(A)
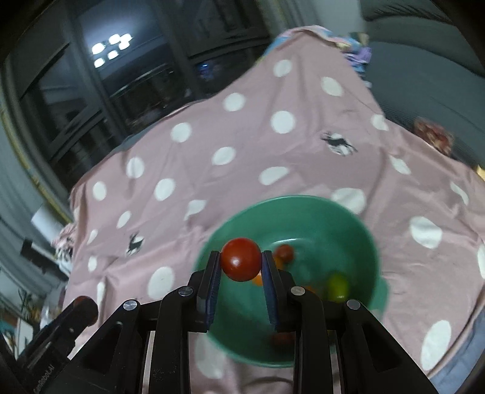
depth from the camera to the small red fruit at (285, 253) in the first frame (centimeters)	24
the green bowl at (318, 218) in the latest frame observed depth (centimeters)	23
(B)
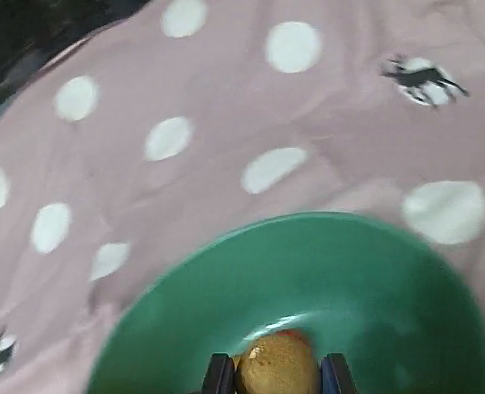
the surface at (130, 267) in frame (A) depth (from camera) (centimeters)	33
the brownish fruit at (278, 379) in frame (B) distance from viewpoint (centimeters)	10
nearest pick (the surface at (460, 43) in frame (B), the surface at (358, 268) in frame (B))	surface at (358, 268) in frame (B)
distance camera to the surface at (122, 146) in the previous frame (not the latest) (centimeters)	58
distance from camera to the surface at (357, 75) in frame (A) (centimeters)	37
